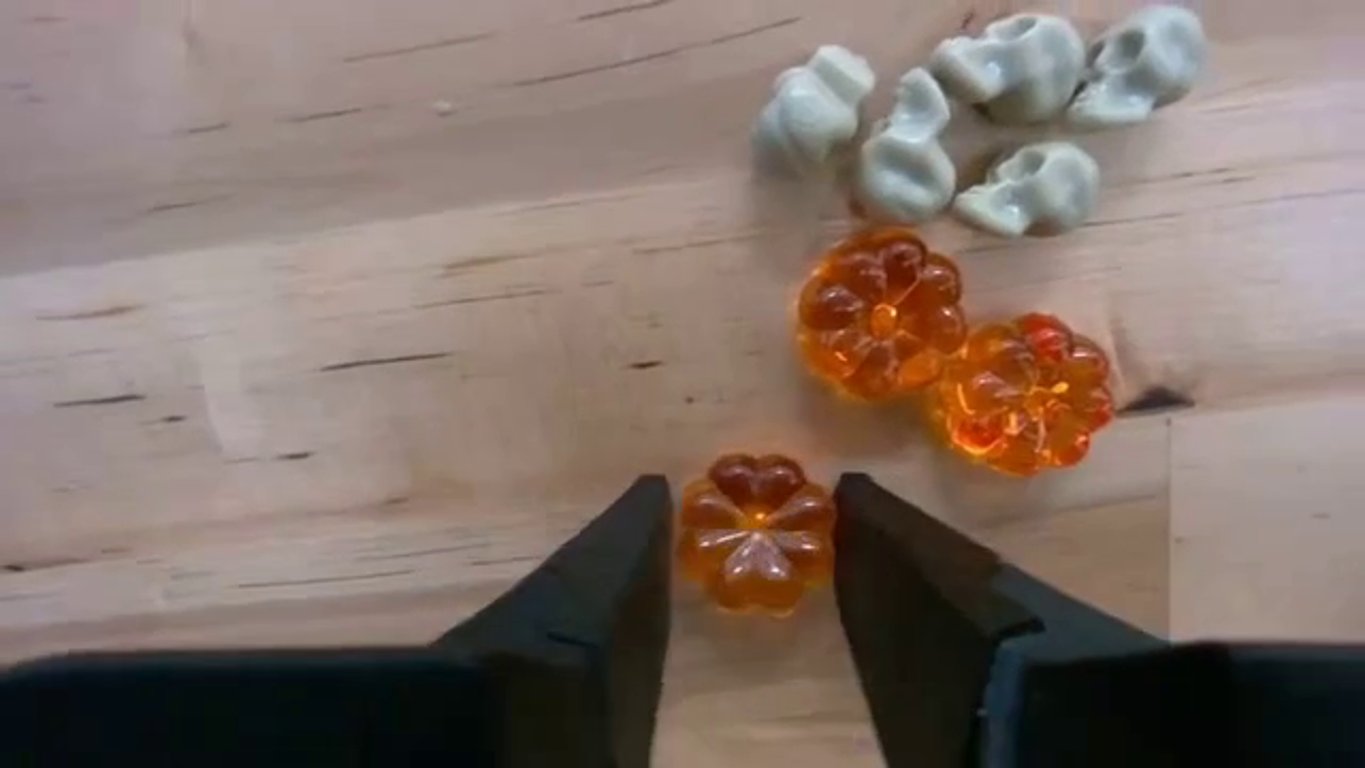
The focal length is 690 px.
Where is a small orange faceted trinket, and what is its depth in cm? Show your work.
Location: (756, 515)
Edges: (752, 610), (759, 456)
Size in the image = sqrt((759 - 752)**2 + (610 - 456)**2) = 154 px
Actual size ~ 2.2 cm
Depth = focal length * actual size / size in the image = 690 * 2.2 / 154 = 9.9 cm
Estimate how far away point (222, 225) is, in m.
0.099
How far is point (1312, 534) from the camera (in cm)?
10.4
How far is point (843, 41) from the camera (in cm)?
9.2
